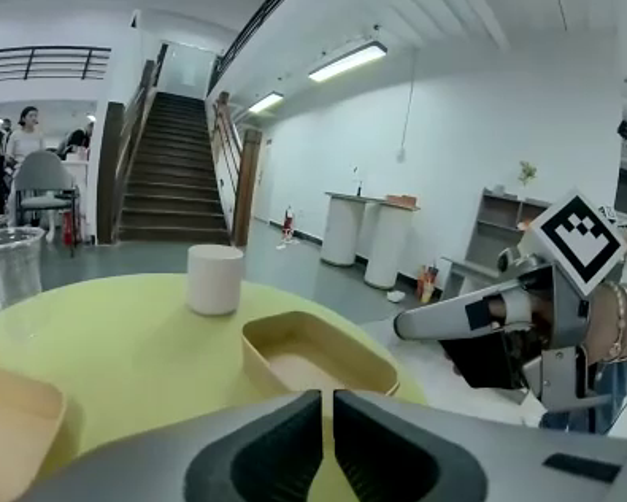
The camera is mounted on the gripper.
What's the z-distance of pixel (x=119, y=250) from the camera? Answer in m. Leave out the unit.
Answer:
1.835
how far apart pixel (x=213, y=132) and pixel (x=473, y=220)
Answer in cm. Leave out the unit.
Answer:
425.0
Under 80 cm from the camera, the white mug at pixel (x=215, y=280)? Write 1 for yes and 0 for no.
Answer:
1
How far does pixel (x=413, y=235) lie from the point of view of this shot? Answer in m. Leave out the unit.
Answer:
2.252
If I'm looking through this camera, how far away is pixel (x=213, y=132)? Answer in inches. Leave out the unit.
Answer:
156.5
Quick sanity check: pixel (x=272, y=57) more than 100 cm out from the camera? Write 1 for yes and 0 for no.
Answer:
1
